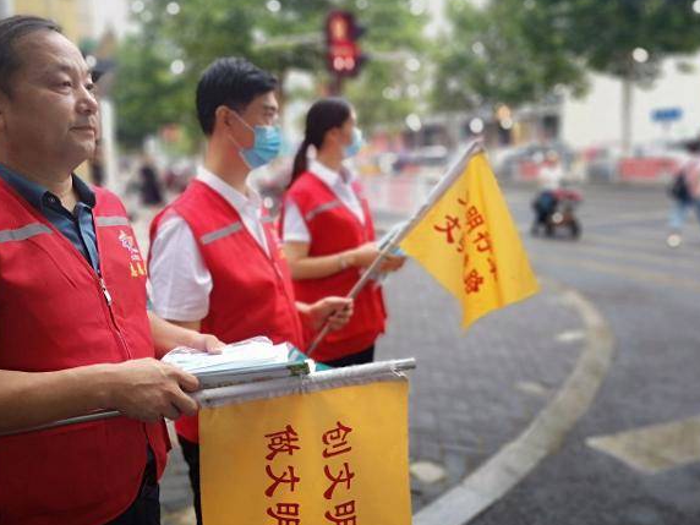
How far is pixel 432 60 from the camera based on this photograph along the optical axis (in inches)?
1650

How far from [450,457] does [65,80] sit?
3.35 m

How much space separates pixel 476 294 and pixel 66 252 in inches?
66.9

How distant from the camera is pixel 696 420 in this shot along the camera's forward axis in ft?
15.5

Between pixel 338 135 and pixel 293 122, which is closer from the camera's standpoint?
pixel 338 135

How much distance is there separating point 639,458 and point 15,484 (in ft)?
12.2

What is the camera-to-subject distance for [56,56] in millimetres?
1455

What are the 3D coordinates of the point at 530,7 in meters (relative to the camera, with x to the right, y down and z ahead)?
(6.92, -9.78, 26.40)

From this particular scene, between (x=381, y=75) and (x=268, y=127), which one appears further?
(x=381, y=75)

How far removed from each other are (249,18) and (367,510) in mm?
22453

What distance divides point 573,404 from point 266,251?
11.1 feet

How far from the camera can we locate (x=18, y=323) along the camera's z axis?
4.55ft

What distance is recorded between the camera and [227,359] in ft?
5.22

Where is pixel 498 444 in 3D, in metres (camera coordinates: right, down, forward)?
(0.91, 1.12, 4.36)

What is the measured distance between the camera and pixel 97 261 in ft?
5.25

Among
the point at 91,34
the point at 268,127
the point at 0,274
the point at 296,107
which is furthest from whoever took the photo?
the point at 296,107

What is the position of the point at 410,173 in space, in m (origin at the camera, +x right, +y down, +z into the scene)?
(3.62, -5.39, 41.39)

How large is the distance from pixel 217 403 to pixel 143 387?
213 millimetres

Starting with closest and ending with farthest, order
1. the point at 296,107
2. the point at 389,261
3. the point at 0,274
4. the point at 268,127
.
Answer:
the point at 0,274 → the point at 268,127 → the point at 389,261 → the point at 296,107

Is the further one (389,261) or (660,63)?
(660,63)

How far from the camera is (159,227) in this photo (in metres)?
2.28

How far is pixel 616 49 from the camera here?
25.3 m

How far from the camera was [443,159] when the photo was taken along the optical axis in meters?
43.4
